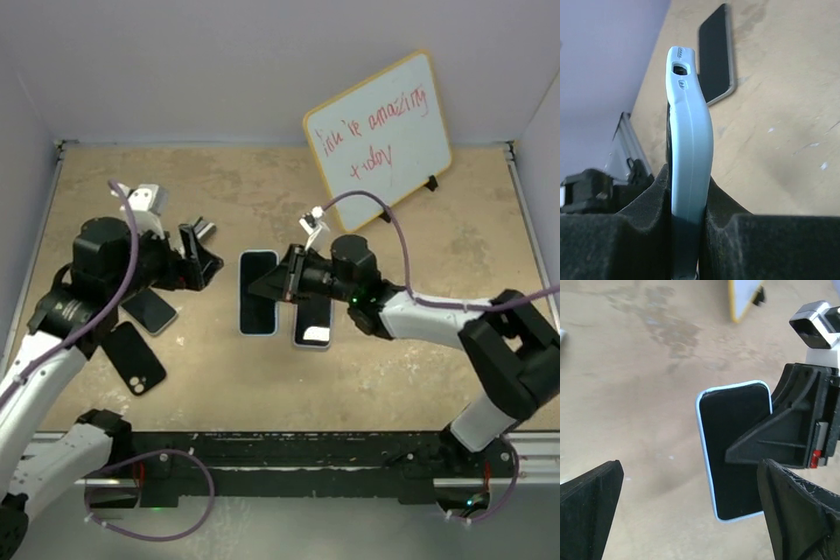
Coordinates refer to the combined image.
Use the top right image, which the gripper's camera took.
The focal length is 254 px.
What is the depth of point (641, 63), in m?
0.628
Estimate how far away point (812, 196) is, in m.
0.230
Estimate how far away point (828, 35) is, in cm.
23.5
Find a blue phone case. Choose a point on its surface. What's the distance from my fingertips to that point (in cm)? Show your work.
Where the fingertips would meet: at (685, 170), depth ≈ 15.0 cm
Blue phone case: at (690, 146), depth ≈ 7.2 cm
Ahead = object depth - fingertip depth = 7.2 - 15.0 = -7.8 cm
Right of the fingertips ≈ 0.2 cm
Down from the fingertips ≈ -1.5 cm
Distance = √(ahead² + right² + down²) = √((-7.8)² + 0.2² + (-1.5)²) = 7.9 cm
